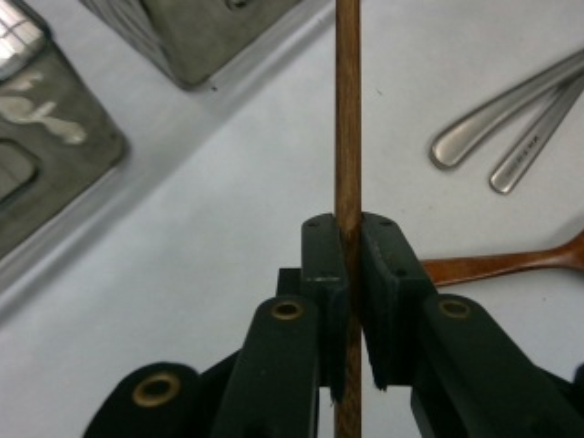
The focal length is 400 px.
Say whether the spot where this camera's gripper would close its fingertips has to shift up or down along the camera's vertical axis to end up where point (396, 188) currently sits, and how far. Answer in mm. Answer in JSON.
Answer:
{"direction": "up", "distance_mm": 22}

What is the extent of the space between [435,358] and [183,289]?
0.140 m

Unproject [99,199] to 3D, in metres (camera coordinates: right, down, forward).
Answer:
(-0.091, -0.009, 0.192)

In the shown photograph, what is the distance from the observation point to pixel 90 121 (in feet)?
0.533

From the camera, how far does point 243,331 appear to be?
0.177 metres

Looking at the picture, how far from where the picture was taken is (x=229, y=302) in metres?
0.180

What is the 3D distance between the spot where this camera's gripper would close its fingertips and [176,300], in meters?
0.101

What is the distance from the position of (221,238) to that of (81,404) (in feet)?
0.294

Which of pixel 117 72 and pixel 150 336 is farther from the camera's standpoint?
pixel 117 72

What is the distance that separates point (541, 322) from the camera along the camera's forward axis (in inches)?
7.03

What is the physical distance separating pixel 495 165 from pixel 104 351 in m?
0.207

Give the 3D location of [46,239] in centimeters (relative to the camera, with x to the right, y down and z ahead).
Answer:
(-11.2, 1.0, 18.6)

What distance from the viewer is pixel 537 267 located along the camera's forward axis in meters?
0.176

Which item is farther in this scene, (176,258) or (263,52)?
(263,52)

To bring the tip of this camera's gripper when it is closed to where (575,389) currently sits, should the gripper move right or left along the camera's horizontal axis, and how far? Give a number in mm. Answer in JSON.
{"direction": "right", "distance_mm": 23}

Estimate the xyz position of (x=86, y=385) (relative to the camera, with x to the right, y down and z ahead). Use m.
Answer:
(-0.086, 0.070, 0.170)

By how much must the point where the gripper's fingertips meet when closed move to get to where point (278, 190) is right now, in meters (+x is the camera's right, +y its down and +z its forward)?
(-0.023, -0.020, 0.083)

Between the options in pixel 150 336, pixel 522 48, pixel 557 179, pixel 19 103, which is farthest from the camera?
pixel 522 48

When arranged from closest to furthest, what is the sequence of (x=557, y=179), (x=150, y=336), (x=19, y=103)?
(x=19, y=103)
(x=150, y=336)
(x=557, y=179)

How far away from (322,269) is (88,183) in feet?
0.493

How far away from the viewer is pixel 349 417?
0.286 feet

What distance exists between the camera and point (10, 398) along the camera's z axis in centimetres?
16.8

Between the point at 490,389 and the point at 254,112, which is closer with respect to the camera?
the point at 490,389

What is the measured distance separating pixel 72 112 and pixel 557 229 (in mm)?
224

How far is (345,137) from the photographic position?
87mm

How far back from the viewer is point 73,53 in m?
0.214

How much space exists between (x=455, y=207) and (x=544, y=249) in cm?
4.8
